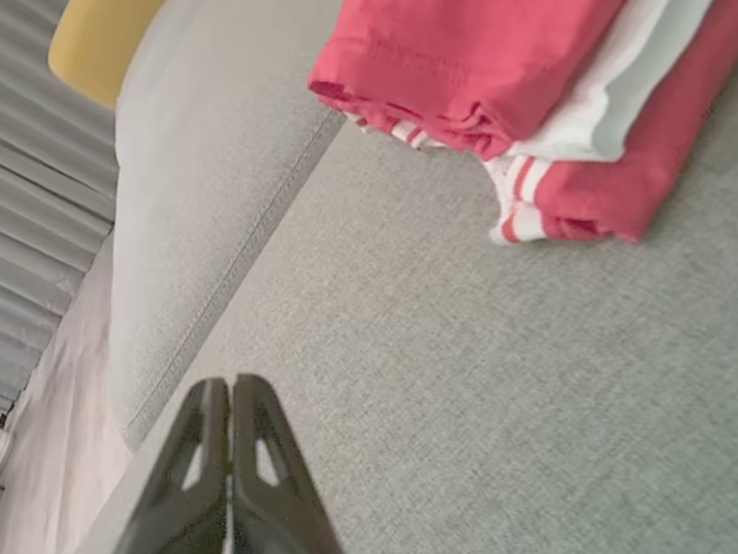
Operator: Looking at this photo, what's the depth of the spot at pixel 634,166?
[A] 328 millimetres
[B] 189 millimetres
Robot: B
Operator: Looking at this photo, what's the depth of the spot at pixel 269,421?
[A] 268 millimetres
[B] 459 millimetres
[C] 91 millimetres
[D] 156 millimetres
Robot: C
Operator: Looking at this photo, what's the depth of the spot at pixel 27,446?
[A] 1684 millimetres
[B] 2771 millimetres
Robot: B
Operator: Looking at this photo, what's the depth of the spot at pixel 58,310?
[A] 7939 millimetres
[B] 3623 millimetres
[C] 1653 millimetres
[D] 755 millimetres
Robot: B
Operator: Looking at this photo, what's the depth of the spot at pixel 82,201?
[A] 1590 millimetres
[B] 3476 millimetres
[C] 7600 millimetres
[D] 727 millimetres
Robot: B
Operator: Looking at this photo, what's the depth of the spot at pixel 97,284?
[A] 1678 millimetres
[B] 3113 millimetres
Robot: B
